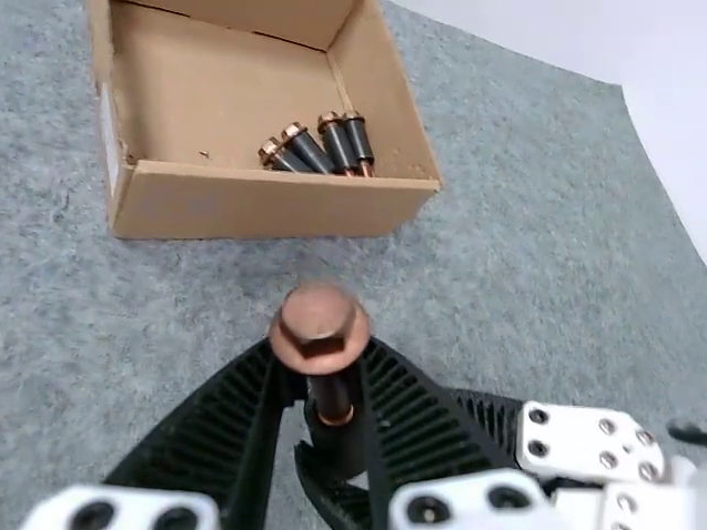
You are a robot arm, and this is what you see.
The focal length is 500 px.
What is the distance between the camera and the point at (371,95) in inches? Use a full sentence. The point at (371,95) has a depth from the camera of 14.8 inches.
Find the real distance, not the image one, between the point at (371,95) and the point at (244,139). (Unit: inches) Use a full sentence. Measured point to point, the point at (371,95) and the point at (244,139) are 4.0 inches apart.
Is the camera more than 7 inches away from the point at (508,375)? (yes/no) yes
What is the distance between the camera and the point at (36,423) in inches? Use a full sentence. From where the picture was taken, the point at (36,423) is about 8.5 inches away.
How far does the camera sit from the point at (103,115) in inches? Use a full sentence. The depth of the point at (103,115) is 10.3 inches.
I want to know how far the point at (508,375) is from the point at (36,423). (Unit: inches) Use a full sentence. The Euclidean distance from the point at (508,375) to the point at (36,423) measures 11.1 inches.
